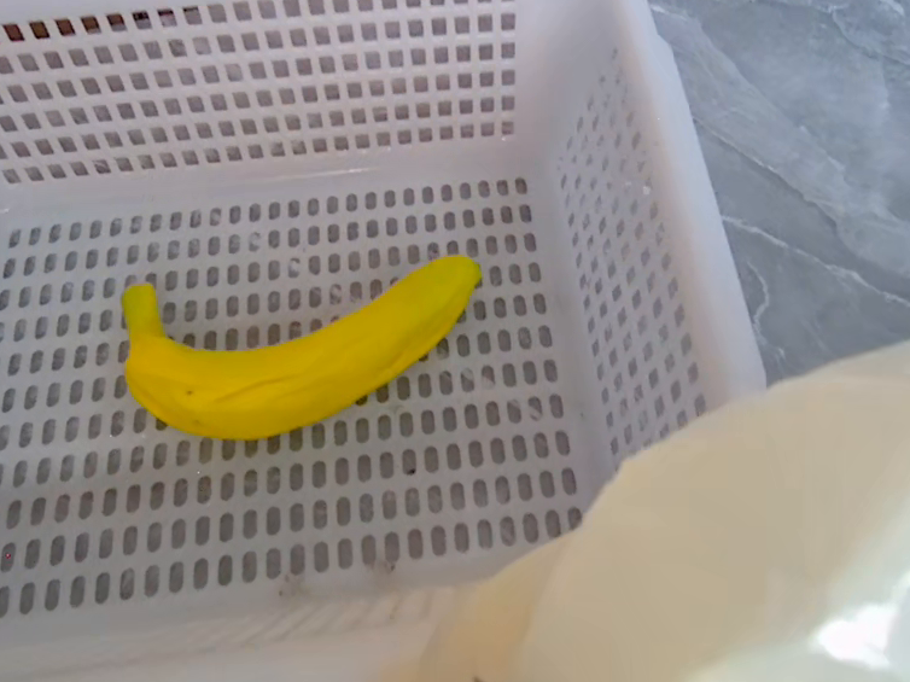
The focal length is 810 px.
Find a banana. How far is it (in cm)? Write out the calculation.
Pixel: (293, 363)
Opposite edges: (126, 368), (442, 340)
Size in pixels = sqrt((442 - 126)^2 + (368 - 340)^2) = 317 px
Physical size: about 13.0 cm
Depth = focal length * physical size / size in pixels = 810 * 13.0 / 317 = 33.2 cm
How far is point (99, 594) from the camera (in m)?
0.324
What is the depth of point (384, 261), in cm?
39.2
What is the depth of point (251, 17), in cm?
35.1
